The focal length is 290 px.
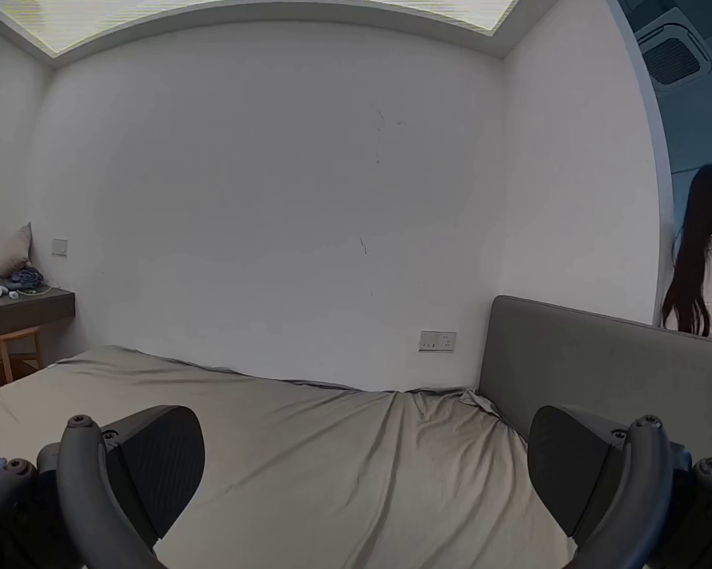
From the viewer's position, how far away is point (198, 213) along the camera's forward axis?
3.894ft

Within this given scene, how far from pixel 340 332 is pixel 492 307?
72.6 centimetres

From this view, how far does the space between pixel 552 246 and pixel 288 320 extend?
45.10 inches

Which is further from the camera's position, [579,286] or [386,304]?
[386,304]

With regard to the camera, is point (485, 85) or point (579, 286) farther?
point (485, 85)

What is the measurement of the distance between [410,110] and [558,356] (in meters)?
1.221

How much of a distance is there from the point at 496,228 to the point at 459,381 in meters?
0.776

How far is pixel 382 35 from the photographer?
116.3cm

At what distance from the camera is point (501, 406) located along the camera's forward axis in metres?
1.062

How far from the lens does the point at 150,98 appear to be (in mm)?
1099

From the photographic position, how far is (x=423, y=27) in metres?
1.108

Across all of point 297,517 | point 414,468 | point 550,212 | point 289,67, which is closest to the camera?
point 297,517

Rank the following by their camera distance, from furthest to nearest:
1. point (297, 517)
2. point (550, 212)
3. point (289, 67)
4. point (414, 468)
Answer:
1. point (289, 67)
2. point (550, 212)
3. point (414, 468)
4. point (297, 517)

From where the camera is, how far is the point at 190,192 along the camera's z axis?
3.854 ft

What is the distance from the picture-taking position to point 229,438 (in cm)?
76.9

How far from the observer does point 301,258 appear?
4.068ft

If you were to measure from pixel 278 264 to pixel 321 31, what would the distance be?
4.108 ft

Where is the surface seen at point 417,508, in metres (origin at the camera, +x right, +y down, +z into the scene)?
(0.145, 0.552, 0.567)

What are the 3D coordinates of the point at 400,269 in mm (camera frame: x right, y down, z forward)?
(198, -65, 1274)

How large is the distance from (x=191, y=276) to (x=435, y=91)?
58.68 inches

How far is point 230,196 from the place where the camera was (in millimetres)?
1192

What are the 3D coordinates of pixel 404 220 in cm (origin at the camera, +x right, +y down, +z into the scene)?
(21.4, -28.5, 125.6)

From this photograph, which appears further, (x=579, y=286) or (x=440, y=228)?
(x=440, y=228)
